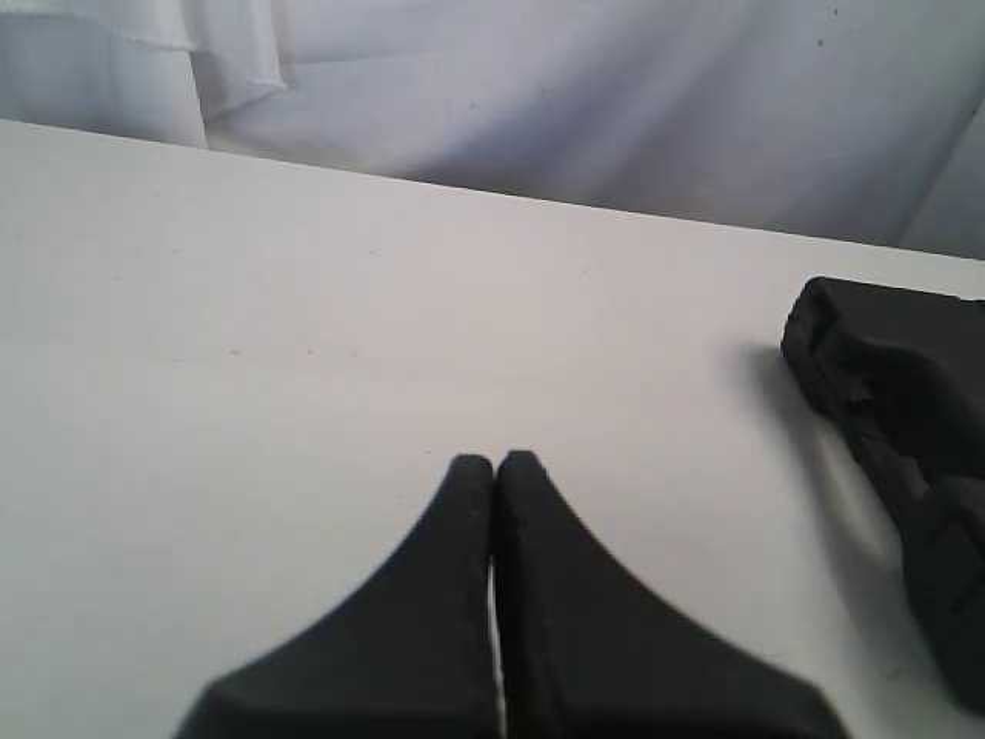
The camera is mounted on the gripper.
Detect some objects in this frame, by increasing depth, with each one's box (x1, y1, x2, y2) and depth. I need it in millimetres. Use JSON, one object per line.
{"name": "black plastic device", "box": [782, 277, 985, 711], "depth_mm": 423}
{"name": "white curtain", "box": [0, 0, 985, 257], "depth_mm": 826}

